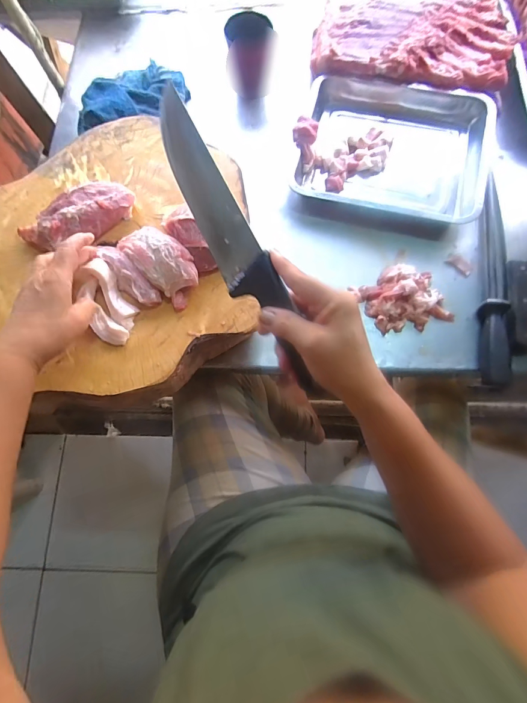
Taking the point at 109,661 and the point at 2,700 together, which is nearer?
the point at 2,700

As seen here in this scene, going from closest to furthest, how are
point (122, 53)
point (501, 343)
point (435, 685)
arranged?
point (435, 685), point (501, 343), point (122, 53)

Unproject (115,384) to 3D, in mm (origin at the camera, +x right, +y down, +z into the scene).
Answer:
(-174, 39, 405)

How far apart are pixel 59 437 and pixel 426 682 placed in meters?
1.224

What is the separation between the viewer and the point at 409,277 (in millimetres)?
521

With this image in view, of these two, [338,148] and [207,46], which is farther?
[207,46]

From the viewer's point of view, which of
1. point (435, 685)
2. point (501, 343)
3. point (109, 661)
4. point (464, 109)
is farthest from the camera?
point (109, 661)

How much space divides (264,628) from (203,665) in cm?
4.3

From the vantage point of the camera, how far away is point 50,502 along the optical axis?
108.5 cm

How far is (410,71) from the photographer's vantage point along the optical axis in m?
0.583

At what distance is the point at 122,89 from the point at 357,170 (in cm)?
41.6

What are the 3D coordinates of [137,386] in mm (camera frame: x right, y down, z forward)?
(-148, 41, 406)

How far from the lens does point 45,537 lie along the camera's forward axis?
1.059 meters

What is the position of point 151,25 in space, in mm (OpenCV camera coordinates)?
(-234, -681, 721)

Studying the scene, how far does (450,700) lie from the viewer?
0.178m

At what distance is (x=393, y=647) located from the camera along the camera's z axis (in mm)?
206

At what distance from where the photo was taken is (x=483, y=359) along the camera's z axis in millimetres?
484

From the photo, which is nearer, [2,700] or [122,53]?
[2,700]

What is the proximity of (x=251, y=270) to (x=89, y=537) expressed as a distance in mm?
1115

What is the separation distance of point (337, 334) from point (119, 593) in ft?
3.754

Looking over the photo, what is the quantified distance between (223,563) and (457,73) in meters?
0.822

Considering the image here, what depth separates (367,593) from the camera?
0.252 metres

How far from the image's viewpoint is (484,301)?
508mm
